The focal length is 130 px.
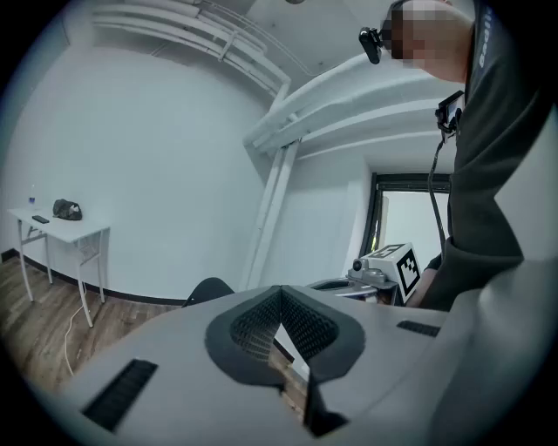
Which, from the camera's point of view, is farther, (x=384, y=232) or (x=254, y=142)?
(x=254, y=142)

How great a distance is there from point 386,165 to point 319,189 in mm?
611

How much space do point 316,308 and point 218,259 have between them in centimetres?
157.8

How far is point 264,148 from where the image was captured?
1461mm

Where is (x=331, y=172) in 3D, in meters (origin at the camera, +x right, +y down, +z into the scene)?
(0.455, -0.432, 1.045)

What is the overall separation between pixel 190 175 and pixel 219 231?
26.27 inches

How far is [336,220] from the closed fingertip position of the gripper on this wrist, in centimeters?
90.9

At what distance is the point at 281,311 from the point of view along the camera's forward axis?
9.4 centimetres

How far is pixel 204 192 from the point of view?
124.7 cm

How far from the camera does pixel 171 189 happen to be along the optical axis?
40.97 inches

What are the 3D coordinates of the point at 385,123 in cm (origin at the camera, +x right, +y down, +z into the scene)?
(82.2, -76.9, 69.3)

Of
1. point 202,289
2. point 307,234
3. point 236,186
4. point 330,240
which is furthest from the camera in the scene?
point 236,186

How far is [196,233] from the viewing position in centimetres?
124.4

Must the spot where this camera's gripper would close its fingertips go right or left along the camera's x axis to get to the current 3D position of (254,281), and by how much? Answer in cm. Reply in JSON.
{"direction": "left", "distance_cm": 24.4}

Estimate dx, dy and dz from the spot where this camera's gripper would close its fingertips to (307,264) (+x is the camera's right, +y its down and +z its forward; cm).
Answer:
(21.8, 27.8, 89.3)

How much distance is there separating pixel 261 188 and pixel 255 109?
3.705ft

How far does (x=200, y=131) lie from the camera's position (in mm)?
1108

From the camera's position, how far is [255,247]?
1.256m

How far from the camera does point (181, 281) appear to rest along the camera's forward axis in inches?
46.05

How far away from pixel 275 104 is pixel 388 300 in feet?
5.095

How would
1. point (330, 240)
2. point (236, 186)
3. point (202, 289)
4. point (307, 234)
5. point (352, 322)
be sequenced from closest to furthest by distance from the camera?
point (352, 322)
point (202, 289)
point (330, 240)
point (307, 234)
point (236, 186)

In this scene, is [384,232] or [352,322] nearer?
[352,322]

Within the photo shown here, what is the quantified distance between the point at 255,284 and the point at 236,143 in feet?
5.162

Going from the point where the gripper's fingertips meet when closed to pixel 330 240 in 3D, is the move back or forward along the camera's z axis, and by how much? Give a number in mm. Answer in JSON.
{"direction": "forward", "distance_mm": 808}

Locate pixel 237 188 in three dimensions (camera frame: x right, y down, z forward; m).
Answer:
(-0.481, -0.401, 1.463)

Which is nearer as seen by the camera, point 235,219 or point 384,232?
point 384,232

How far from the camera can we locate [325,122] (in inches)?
32.74
